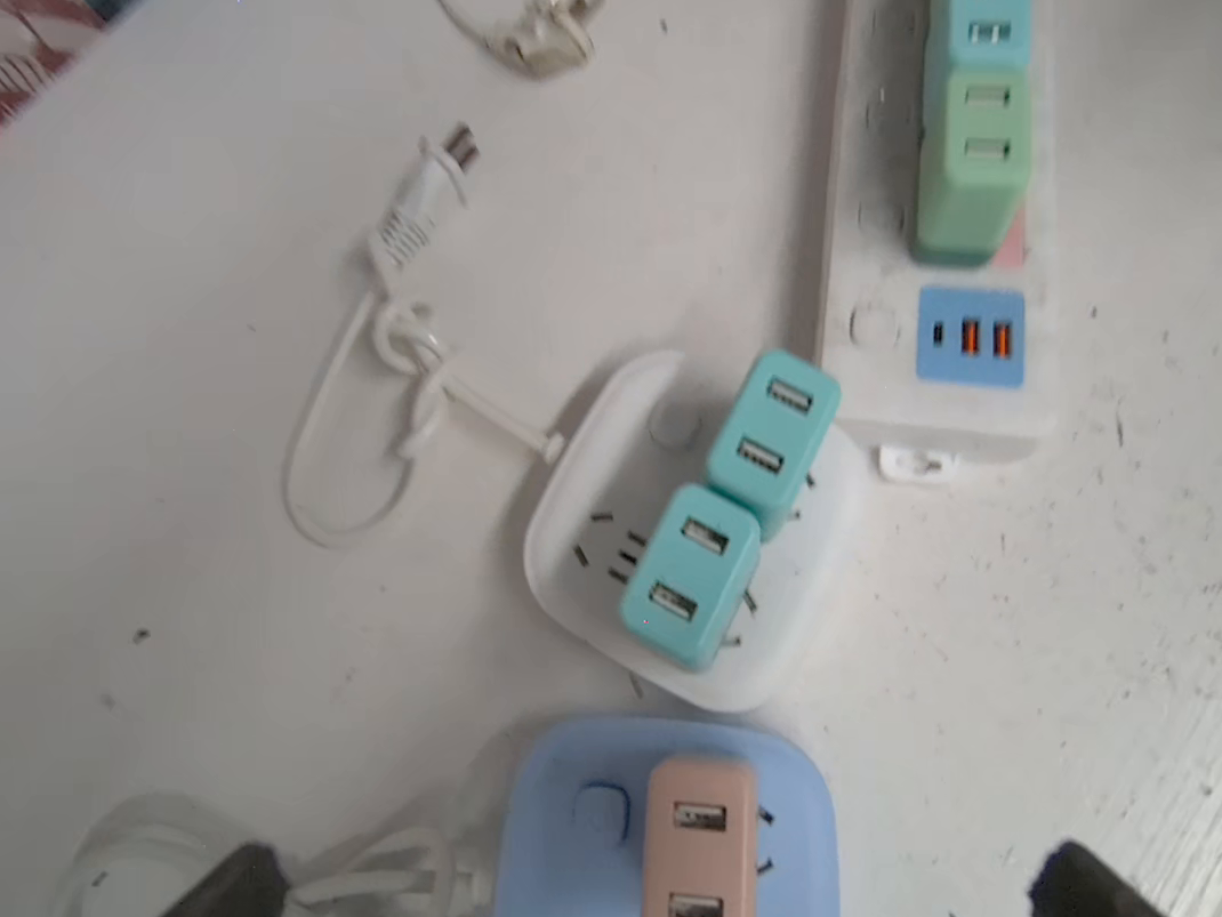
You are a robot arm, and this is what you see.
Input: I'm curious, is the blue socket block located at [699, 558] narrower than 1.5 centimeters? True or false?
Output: false
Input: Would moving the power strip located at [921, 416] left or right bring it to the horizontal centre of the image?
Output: left
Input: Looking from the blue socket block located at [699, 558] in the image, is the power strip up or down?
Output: up
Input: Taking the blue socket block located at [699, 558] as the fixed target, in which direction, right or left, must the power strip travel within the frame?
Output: left
